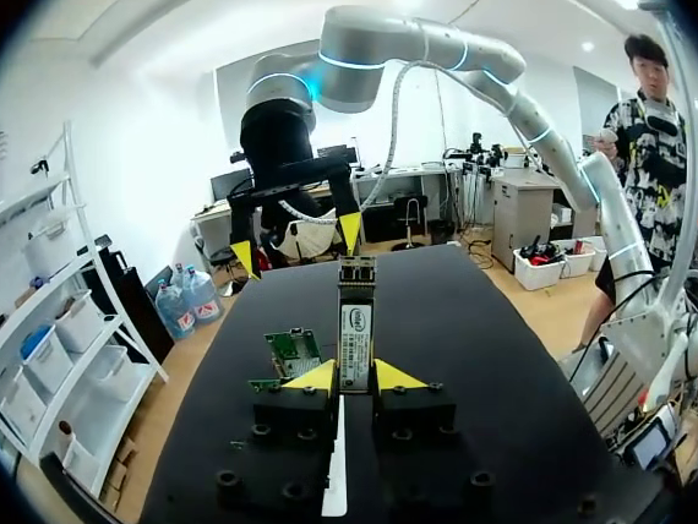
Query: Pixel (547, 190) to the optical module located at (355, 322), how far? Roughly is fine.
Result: Around 2.2 meters
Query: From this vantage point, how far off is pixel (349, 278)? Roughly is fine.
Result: Around 0.1 meters
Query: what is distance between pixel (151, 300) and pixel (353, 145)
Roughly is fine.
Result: Around 2.6 meters
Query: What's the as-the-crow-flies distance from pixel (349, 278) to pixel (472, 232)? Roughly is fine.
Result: Around 3.0 meters
